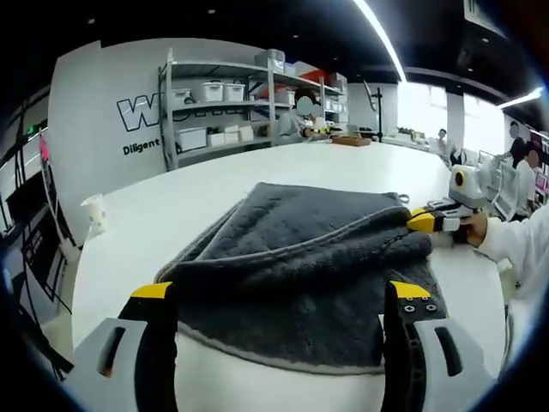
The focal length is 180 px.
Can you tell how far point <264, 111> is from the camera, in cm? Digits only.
301.9
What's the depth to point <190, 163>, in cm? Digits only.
236.5
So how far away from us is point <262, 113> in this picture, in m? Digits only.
3.036
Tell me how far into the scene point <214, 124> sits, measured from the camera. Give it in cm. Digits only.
250.2
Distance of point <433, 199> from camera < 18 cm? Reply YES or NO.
NO
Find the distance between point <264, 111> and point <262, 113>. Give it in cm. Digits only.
5.9
